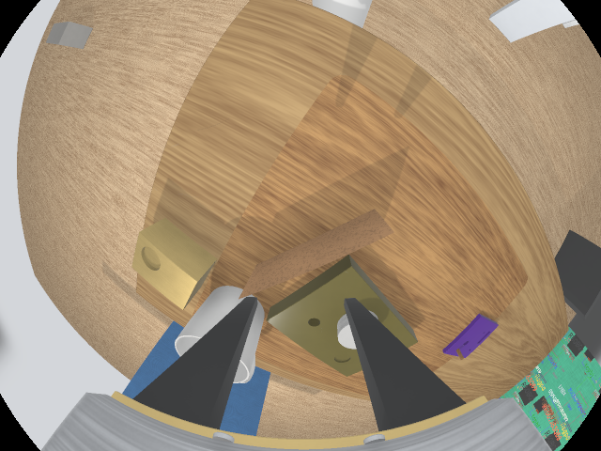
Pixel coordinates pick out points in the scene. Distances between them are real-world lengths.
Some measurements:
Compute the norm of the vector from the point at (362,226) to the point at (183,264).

19.1 cm

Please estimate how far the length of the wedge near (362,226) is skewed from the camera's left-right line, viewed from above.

29°

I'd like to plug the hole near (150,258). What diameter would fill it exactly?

3.1 cm

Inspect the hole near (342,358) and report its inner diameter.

2.4 cm

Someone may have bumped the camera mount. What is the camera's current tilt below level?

69°

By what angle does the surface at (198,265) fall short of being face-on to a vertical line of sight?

90°

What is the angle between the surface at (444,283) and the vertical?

90°

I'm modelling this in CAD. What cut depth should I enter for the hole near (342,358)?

0.3 cm

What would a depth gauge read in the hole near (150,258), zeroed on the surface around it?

0.6 cm

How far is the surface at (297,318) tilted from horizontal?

0°

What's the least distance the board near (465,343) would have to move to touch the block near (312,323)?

11.1 cm

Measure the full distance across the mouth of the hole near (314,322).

1.5 cm

